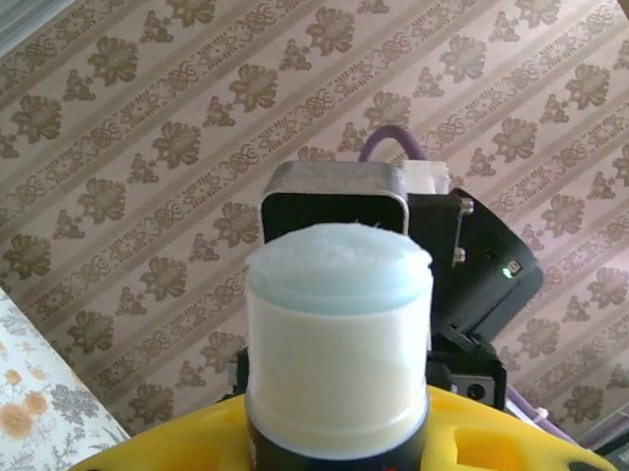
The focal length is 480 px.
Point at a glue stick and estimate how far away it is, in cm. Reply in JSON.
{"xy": [337, 292], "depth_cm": 5.6}
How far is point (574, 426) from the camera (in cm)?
78.2
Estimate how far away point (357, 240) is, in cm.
6.3
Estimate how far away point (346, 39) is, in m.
0.674
